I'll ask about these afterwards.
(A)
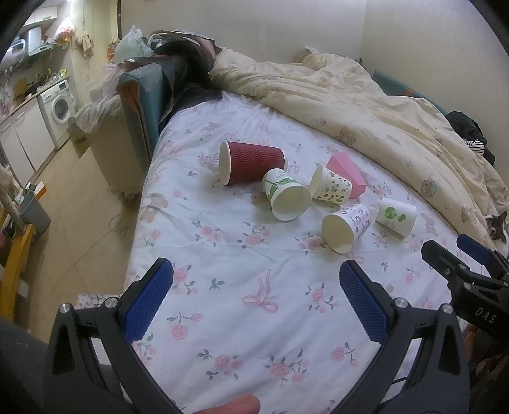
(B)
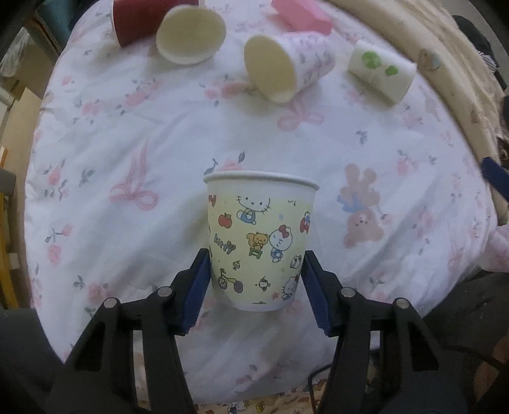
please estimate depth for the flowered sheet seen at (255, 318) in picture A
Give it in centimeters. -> about 21.8 centimeters
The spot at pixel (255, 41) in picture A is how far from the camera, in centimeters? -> about 110.3 centimeters
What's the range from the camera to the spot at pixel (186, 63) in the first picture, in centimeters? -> about 75.0 centimeters
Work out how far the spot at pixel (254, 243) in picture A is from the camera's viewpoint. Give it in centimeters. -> about 30.2 centimeters
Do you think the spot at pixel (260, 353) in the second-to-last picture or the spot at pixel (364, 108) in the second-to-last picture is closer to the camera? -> the spot at pixel (260, 353) in the second-to-last picture
